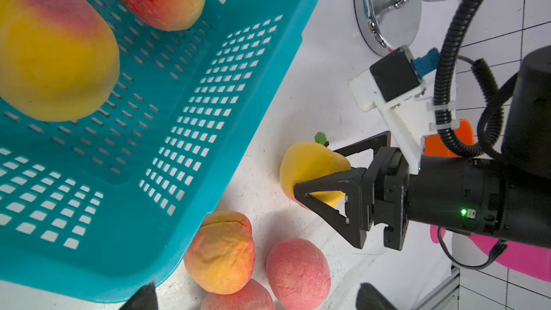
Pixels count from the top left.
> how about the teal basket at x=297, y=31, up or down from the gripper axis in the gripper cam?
up
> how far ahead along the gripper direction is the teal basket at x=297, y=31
13 cm
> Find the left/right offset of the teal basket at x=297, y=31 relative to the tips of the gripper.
right 3 cm
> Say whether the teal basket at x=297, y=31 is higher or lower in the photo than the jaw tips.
higher
